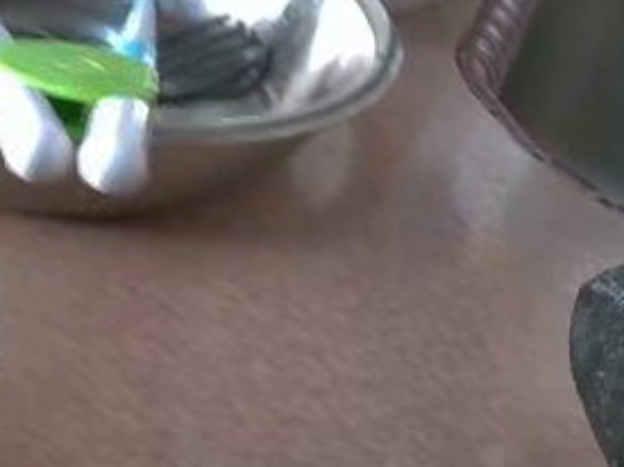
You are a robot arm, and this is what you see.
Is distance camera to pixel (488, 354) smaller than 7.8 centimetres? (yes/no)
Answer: No
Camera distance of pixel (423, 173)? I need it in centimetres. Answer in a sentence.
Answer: Along the camera's viewing axis, pixel (423, 173) is 21.4 centimetres out.
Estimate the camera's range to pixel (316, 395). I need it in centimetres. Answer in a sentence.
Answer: The distance between the lens and pixel (316, 395) is 14.2 centimetres.
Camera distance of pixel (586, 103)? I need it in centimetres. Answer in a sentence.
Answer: Pixel (586, 103) sits 51.3 centimetres from the camera.
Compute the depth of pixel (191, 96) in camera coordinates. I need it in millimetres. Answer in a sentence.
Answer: Looking through the camera, pixel (191, 96) is about 210 millimetres away.
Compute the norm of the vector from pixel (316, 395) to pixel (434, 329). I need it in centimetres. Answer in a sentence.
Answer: The actual distance between pixel (316, 395) and pixel (434, 329) is close to 3.1 centimetres.
